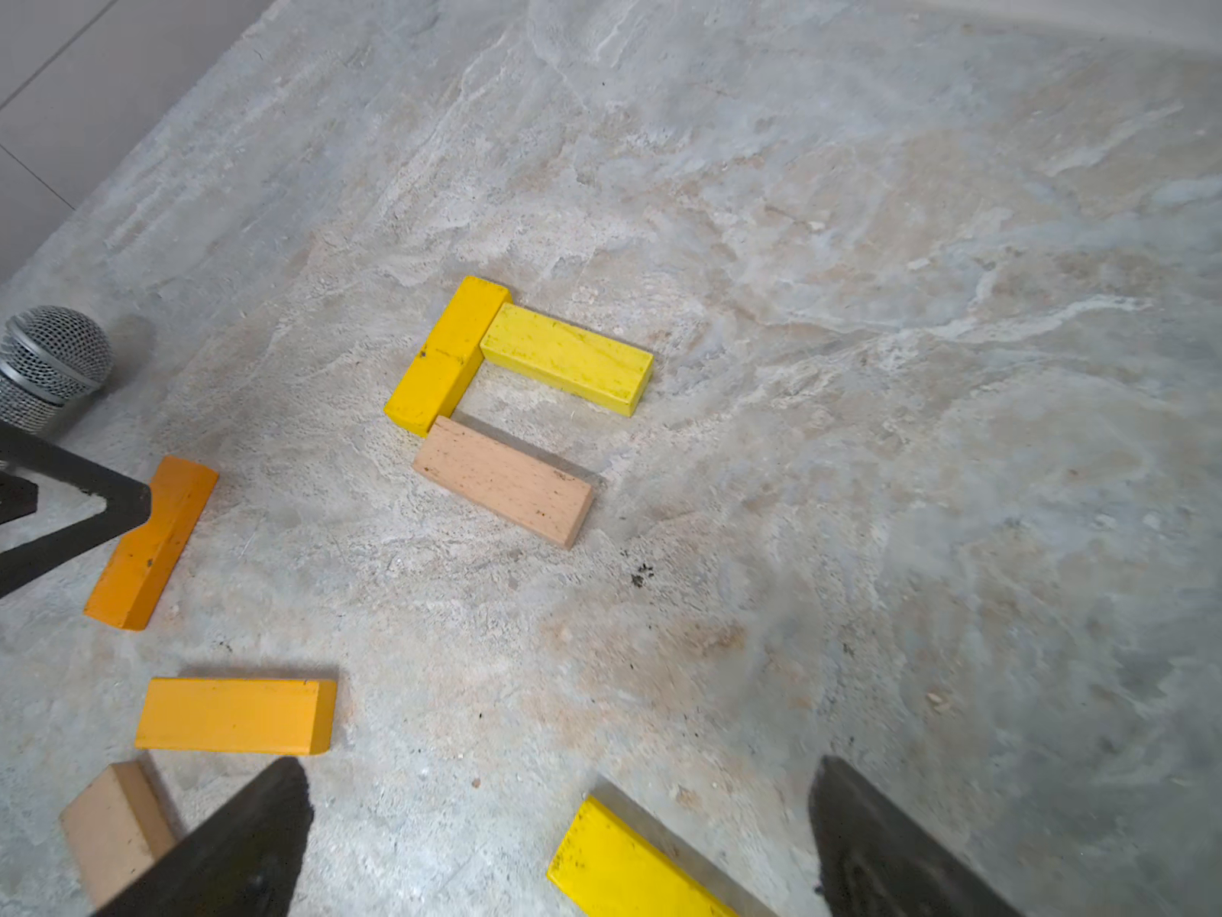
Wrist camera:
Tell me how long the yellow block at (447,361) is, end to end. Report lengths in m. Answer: 0.093 meters
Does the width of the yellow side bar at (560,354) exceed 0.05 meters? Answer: No
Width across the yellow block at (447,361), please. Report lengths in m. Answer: 0.033 meters
